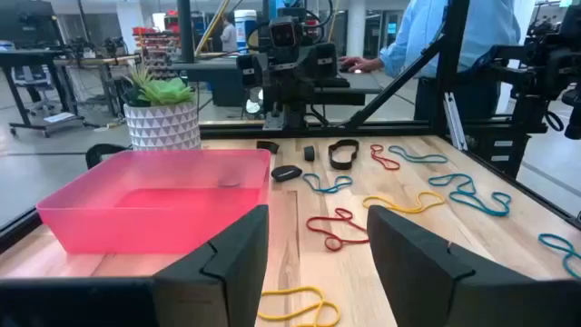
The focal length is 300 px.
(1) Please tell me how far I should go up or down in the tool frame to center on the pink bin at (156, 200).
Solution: Down by 15.2 cm.
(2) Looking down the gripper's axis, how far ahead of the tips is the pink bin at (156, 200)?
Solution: 32.0 cm.
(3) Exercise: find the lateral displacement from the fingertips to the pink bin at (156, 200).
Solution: Left by 22.7 cm.
